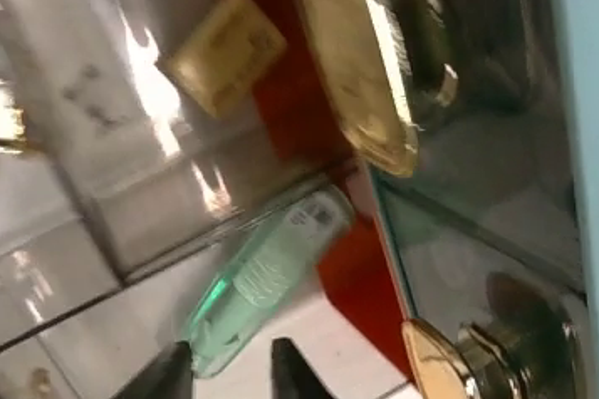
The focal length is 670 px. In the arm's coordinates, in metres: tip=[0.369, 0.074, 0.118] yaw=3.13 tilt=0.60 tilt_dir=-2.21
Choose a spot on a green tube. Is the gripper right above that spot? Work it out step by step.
Green tube: pixel (260, 274)
Spot straight below the gripper: (139, 231)
Offset right in the image ≈ 0.042 m
Offset up in the image ≈ -0.022 m
Image right, in the arm's axes = (cos(yaw), sin(yaw)) = (cos(3.13), sin(3.13)) = (-1.000, 0.012)
Image up, in the arm's axes = (-sin(yaw), cos(yaw)) = (-0.012, -1.000)
Move = offset right * image right + offset up * image up = 0.042 * (-1.000, 0.012) + (-0.022) * (-0.012, -1.000) = (-0.042, 0.023) m
New position = tip + move = (0.369, 0.074) + (-0.042, 0.023) = (0.327, 0.097) m
Distance to move = sqrt((-0.042)^2 + 0.023^2) = 0.048 m
Lined up (within 0.02 m)? 0.048 >= 0.02, so no
